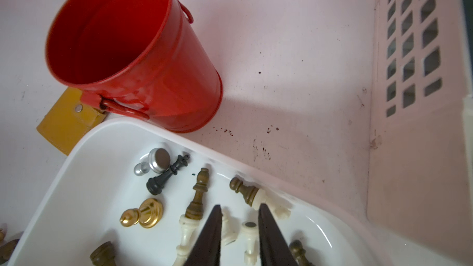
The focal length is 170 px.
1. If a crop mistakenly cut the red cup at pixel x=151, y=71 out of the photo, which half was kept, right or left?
right
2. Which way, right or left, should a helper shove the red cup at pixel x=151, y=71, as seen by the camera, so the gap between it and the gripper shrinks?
right
